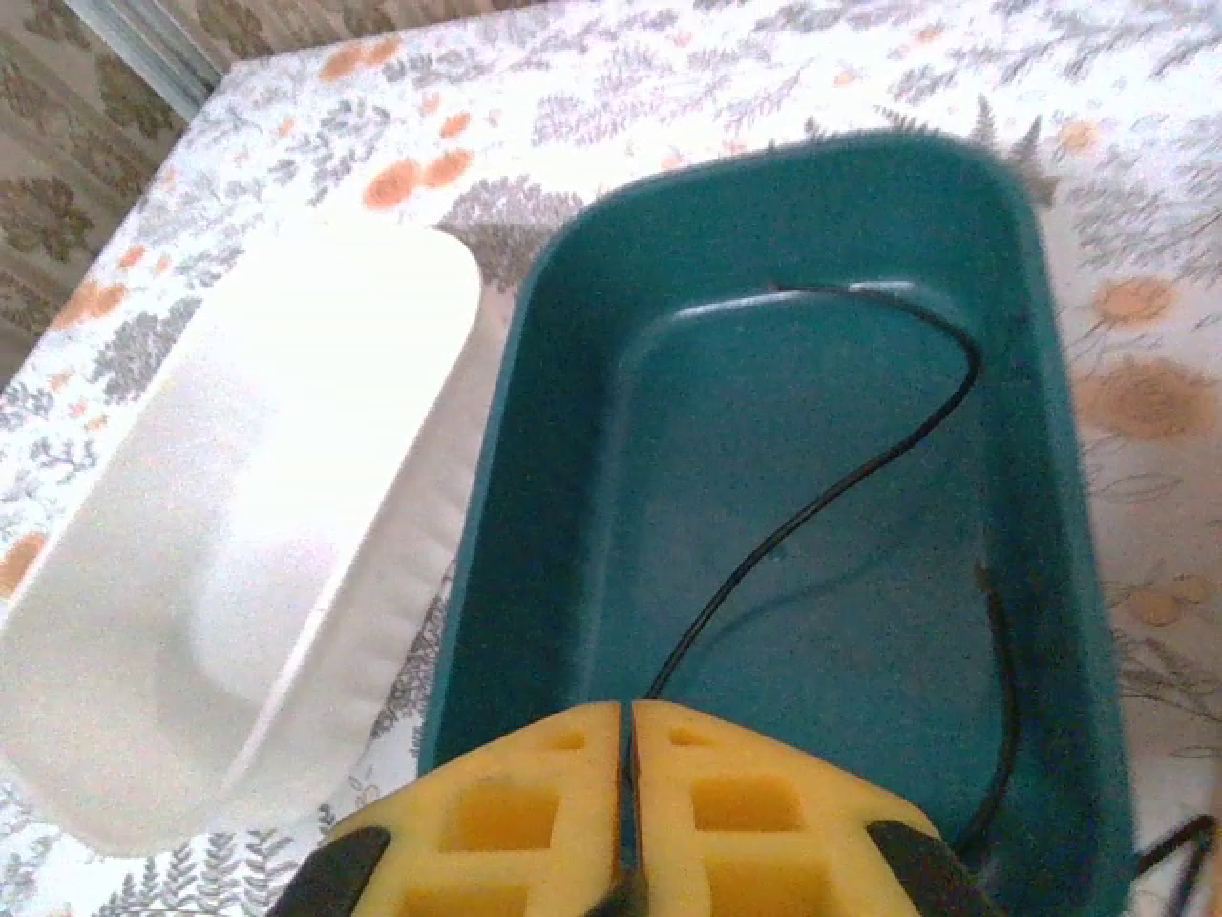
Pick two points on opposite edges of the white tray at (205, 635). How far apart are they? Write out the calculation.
True span ≈ 23.7 cm
Edges: (80, 839), (463, 245)
Span in pixels = √((463 - 80)² + (839 - 245)²) = 707 px
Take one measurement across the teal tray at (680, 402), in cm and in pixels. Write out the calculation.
True span ≈ 16.9 cm
Edges: (489, 419), (1091, 550)
Span in pixels = √((1091 - 489)² + (550 - 419)²) = 616 px
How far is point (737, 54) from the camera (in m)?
0.386
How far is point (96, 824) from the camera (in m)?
0.235
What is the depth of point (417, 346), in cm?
36.3
